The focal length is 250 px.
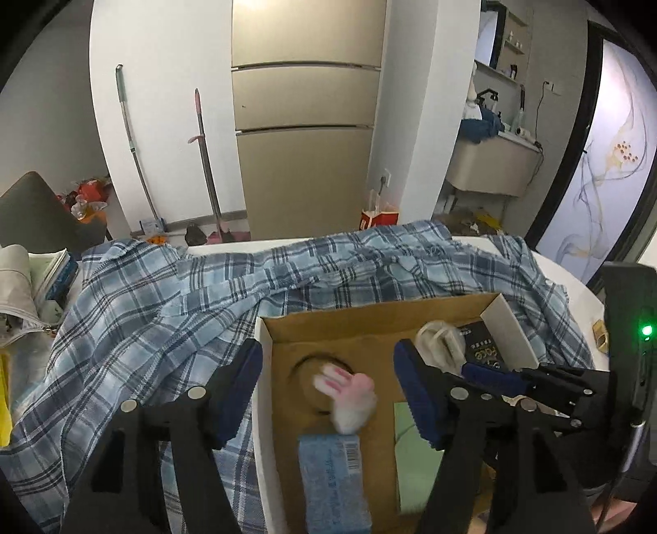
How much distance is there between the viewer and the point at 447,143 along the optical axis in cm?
102.1

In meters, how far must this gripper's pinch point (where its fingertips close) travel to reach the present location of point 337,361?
0.085

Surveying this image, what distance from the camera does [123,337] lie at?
0.588ft

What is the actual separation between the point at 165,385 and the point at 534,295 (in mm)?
408

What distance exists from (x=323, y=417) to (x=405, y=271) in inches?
7.36

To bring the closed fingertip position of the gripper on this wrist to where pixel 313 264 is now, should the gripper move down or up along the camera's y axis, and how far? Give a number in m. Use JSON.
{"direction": "up", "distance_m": 0.048}

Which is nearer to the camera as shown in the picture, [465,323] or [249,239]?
[465,323]

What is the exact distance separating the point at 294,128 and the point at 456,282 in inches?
31.79

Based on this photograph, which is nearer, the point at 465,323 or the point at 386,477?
the point at 386,477

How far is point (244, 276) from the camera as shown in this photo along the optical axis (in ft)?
0.848

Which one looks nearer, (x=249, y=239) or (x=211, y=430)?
(x=211, y=430)

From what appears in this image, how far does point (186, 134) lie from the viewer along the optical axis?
1.058m

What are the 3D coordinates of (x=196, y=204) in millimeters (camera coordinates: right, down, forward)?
(-840, -461, 1408)

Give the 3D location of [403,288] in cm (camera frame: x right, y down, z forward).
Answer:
(8.4, 1.3, 27.3)

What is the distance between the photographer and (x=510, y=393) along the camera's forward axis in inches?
5.06

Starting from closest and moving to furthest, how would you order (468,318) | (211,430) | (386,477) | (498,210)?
(211,430) → (386,477) → (468,318) → (498,210)

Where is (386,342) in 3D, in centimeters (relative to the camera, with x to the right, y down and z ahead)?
(5.3, 6.0, 22.1)

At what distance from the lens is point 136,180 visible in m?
1.122

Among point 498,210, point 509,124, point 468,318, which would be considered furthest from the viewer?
point 498,210

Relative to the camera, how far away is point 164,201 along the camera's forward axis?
51.58 inches

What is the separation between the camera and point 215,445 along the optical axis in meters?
0.061

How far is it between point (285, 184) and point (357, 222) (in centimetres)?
40.7

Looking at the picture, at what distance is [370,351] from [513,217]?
216.7 cm

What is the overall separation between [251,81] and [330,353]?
0.866 m

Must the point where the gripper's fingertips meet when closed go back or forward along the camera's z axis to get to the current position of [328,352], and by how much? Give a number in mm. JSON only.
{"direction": "forward", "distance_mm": 81}

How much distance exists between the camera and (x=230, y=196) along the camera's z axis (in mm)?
1429

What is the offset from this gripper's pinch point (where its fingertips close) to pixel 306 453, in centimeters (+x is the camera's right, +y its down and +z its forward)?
(-1.4, 7.9, 0.3)
